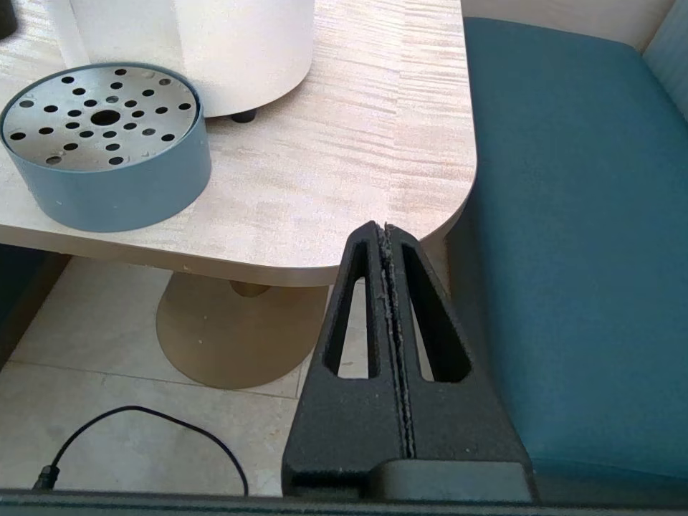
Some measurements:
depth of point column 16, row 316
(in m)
0.92 metres, roughly.

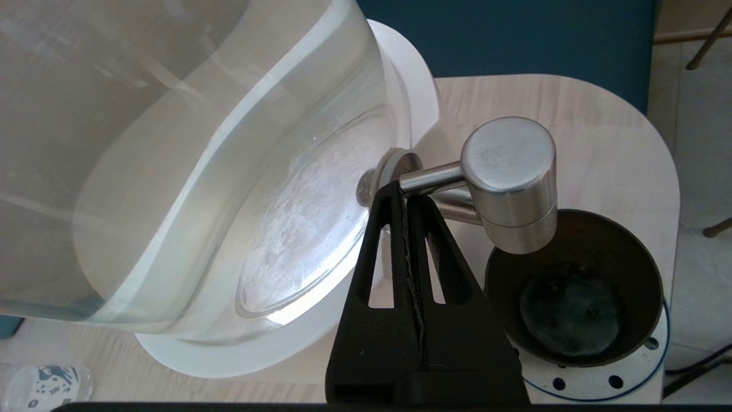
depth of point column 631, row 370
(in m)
0.24 metres, roughly.

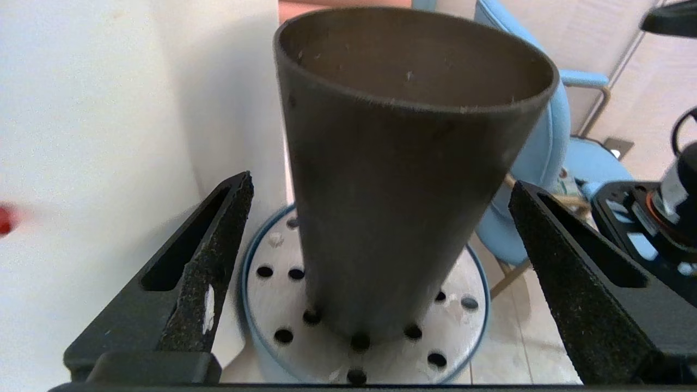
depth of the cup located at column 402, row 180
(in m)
0.10 metres, roughly.

